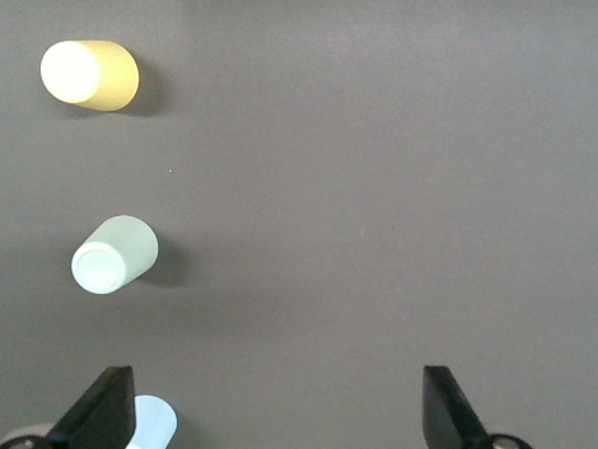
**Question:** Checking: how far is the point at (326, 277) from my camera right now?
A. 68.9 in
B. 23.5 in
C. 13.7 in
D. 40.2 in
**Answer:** B

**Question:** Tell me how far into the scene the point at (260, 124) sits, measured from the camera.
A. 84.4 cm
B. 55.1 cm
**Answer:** B

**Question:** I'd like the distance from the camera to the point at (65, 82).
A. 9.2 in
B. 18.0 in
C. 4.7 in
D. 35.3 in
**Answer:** B

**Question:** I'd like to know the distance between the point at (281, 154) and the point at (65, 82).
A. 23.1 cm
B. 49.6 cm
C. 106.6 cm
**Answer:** A

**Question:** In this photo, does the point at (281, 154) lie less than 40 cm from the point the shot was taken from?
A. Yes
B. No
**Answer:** B

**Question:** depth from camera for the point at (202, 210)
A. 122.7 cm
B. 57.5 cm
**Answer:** B

